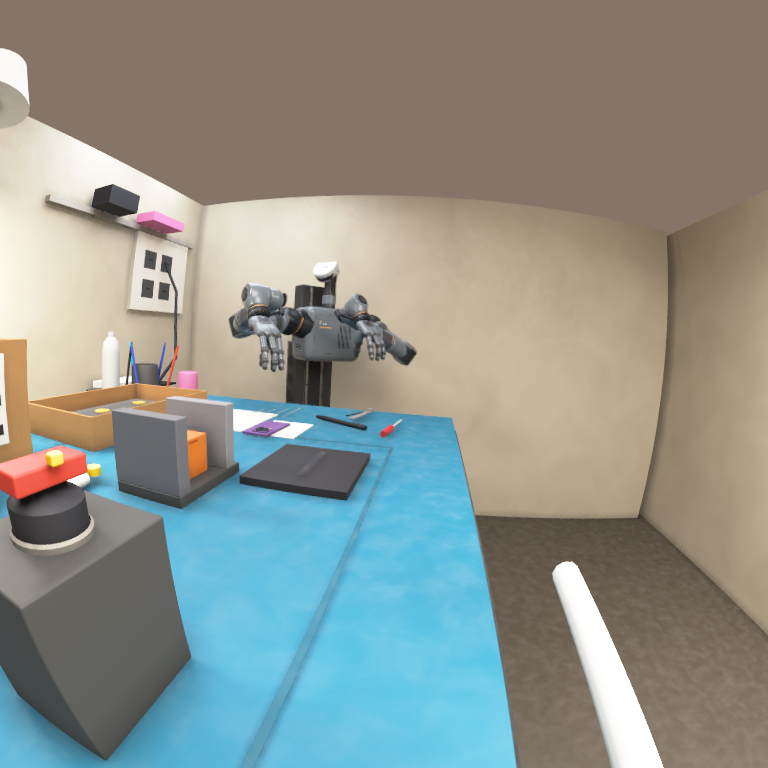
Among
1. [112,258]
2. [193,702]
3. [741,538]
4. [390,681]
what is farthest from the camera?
[112,258]

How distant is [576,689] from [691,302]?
2.045m

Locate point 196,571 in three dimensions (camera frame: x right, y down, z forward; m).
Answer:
(-0.213, 0.213, 0.374)

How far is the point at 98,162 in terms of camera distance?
1285mm

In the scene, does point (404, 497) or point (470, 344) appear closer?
point (404, 497)

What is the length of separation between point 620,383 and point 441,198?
1.509 meters

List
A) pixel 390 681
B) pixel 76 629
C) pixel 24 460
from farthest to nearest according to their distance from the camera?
pixel 390 681 > pixel 24 460 > pixel 76 629

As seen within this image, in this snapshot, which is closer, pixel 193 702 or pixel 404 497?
pixel 193 702

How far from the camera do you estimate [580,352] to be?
2.050 m

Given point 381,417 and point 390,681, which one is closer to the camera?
point 390,681

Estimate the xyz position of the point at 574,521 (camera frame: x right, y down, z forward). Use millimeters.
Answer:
(1166, 841, 2103)

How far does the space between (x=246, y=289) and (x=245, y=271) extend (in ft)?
4.446

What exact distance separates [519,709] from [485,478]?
1.457 m

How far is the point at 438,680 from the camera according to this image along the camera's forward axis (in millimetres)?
255

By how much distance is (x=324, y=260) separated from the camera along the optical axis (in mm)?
2187

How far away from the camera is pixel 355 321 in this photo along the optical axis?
1466 millimetres

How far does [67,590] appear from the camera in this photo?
13.7cm

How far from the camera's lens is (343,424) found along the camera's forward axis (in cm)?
119.3

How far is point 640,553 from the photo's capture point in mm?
1643

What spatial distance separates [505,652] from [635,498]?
158.4 cm

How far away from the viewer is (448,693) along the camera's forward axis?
0.239m

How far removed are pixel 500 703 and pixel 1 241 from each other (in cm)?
183.3

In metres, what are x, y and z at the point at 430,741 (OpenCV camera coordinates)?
(0.032, 0.249, 0.191)
